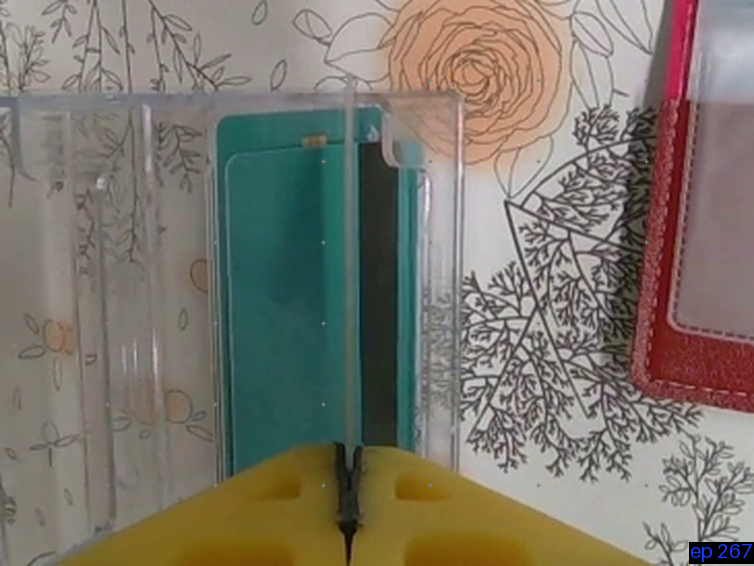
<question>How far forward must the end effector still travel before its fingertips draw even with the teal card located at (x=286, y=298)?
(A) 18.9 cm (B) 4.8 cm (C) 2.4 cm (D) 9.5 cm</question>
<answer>B</answer>
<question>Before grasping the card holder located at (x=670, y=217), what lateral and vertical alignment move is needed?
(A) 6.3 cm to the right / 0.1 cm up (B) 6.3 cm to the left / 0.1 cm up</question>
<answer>A</answer>
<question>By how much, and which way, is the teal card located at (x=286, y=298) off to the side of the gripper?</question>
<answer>1.0 cm to the left</answer>
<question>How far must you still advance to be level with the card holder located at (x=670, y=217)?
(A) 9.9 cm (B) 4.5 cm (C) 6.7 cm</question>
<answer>C</answer>
